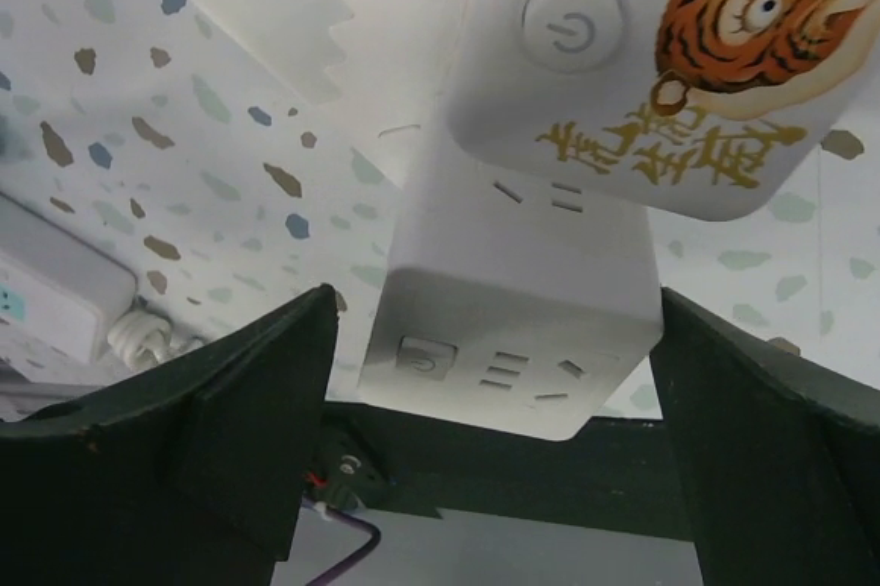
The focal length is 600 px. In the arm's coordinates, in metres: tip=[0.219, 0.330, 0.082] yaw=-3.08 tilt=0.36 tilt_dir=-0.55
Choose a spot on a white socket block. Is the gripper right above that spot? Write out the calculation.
White socket block: pixel (515, 298)
Spot straight below the gripper: (490, 302)
Error right in the image ≈ 0.011 m
Error up in the image ≈ 0.021 m
Image right, in the arm's axes = (cos(yaw), sin(yaw)) = (cos(-3.08), sin(-3.08)) = (-0.998, -0.062)
Image up, in the arm's axes = (-sin(yaw), cos(yaw)) = (0.062, -0.998)
Move = error right × image right + error up × image up = 0.011 × (-0.998, -0.062) + 0.021 × (0.062, -0.998) = (-0.010, -0.022) m
Target = tip + move = (0.219, 0.330) + (-0.010, -0.022) = (0.209, 0.308) m
Length of the move = √((-0.010)² + (-0.022)²) = 0.024 m
Lined up (within 0.02 m)? 0.024 ≥ 0.02, so no
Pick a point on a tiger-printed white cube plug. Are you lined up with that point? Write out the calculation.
Tiger-printed white cube plug: pixel (682, 25)
Spot straight below the gripper: (490, 302)
Error right in the image ≈ 0.034 m
Error up in the image ≈ 0.080 m
Image right, in the arm's axes = (cos(yaw), sin(yaw)) = (cos(-3.08), sin(-3.08)) = (-0.998, -0.062)
Image up, in the arm's axes = (-sin(yaw), cos(yaw)) = (0.062, -0.998)
Move = error right × image right + error up × image up = 0.034 × (-0.998, -0.062) + 0.080 × (0.062, -0.998) = (-0.029, -0.082) m
Target = tip + move = (0.219, 0.330) + (-0.029, -0.082) = (0.190, 0.248) m
Length of the move = √((-0.029)² + (-0.082)²) = 0.087 m
Lined up (within 0.02 m)? 0.087 ≥ 0.02, so no
